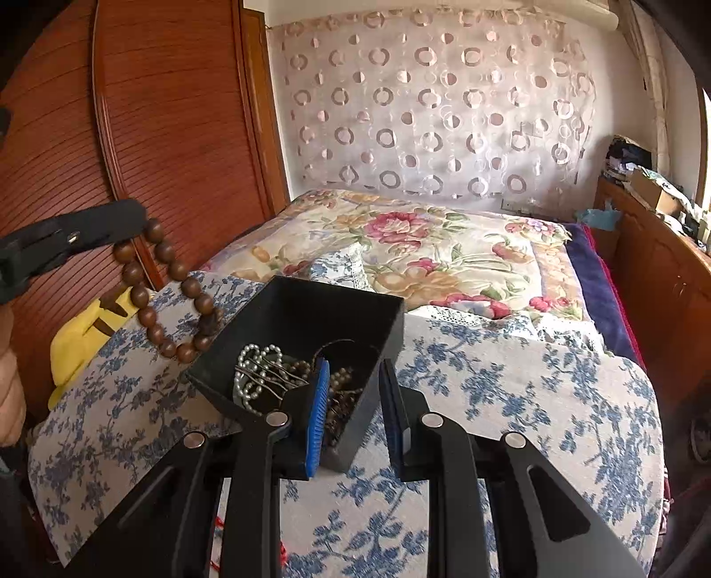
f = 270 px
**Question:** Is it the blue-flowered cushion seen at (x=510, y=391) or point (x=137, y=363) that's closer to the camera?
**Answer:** That's the blue-flowered cushion seen at (x=510, y=391).

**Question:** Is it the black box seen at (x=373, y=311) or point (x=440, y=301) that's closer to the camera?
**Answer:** That's the black box seen at (x=373, y=311).

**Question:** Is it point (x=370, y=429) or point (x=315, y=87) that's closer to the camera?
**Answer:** That's point (x=370, y=429).

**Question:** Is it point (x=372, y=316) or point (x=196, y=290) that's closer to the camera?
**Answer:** That's point (x=196, y=290).

